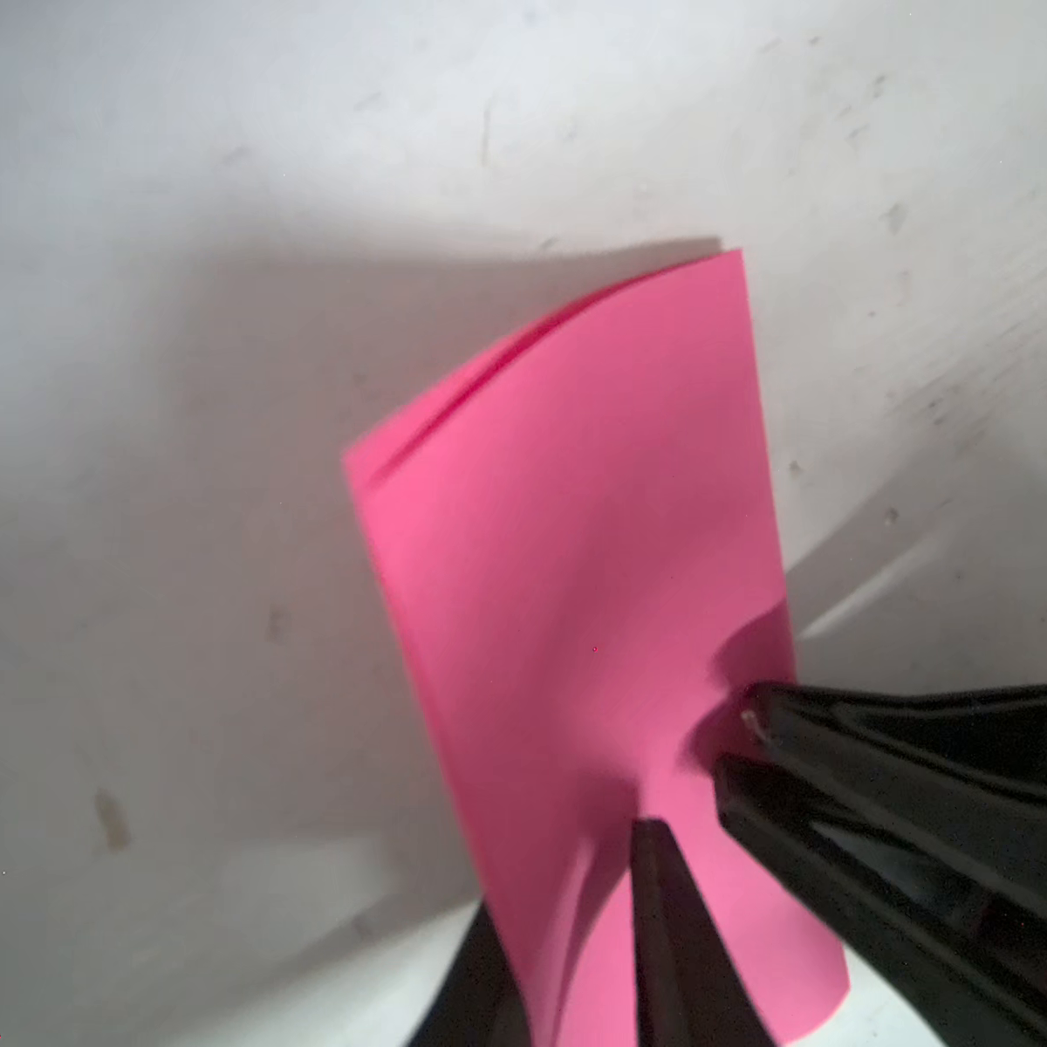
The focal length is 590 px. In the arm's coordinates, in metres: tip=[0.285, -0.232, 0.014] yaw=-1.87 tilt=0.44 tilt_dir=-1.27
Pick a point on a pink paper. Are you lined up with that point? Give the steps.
Pink paper: at (607, 616)
Where the gripper would land: (595, 843)
Error right in the image ≈ 0.001 m
Error up in the image ≈ 0.036 m
Image right, in the arm's axes = (cos(yaw), sin(yaw)) = (cos(-1.87), sin(-1.87)) = (-0.295, -0.956)
Image up, in the arm's axes = (-sin(yaw), cos(yaw)) = (0.956, -0.295)
Move = error right * image right + error up * image up = 0.001 * (-0.295, -0.956) + 0.036 * (0.956, -0.295) = (0.034, -0.012) m
New position = tip + move = (0.285, -0.232) + (0.034, -0.012) = (0.319, -0.244) m
Distance to move = sqrt(0.034^2 + (-0.012)^2) = 0.036 m
Lined up (within 0.02 m)? 0.036 >= 0.02, so no
